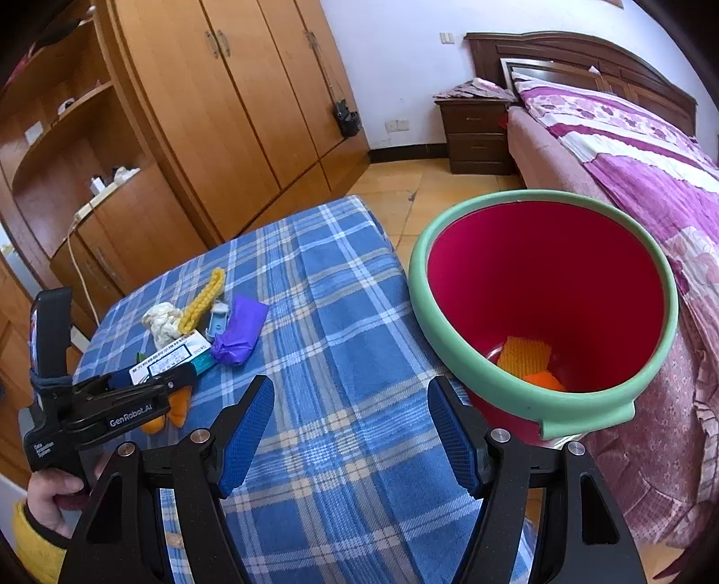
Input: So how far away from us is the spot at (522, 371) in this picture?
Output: 33.5 centimetres
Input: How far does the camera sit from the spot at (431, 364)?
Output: 18.2 centimetres
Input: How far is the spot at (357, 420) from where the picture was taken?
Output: 17.0 centimetres
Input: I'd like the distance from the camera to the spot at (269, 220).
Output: 108.4 centimetres
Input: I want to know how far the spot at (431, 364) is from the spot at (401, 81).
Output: 208.0 centimetres
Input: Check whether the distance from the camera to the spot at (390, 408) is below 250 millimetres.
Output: Yes
